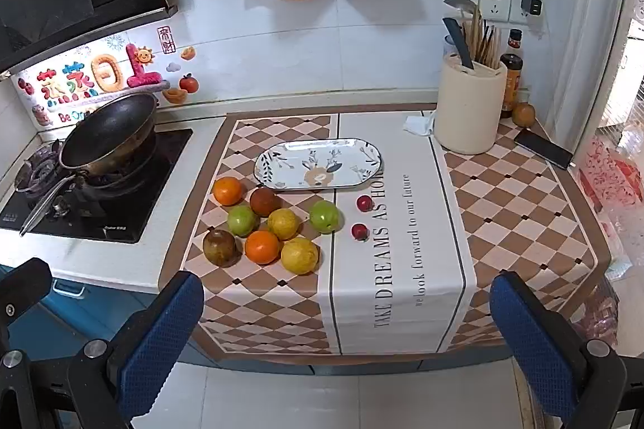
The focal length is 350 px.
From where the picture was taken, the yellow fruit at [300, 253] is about 22 inches away.
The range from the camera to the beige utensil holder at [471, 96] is 27 inches.
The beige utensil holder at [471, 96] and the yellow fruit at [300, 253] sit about 18 inches from each other.
